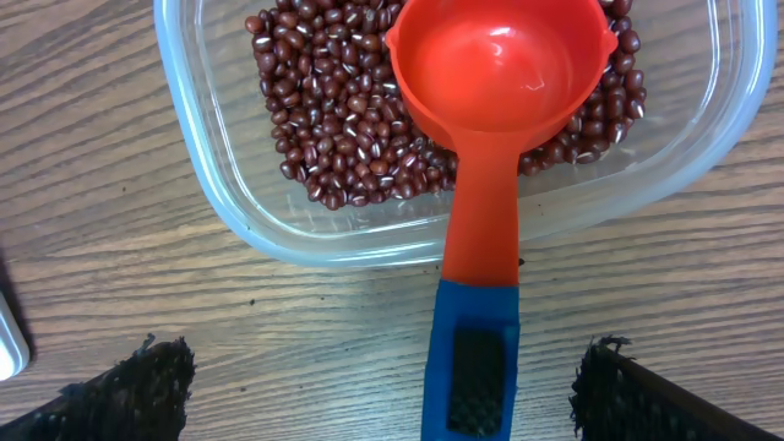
image from the wrist: is it up or down to get on the orange-red scoop located at column 497, row 61 up
What is the projected distance from the fingertips to the orange-red scoop located at column 497, row 61 along the approach direction? approximately 77 millimetres
side-to-side offset of the orange-red scoop located at column 497, row 61 from fingertips right by 38 millimetres
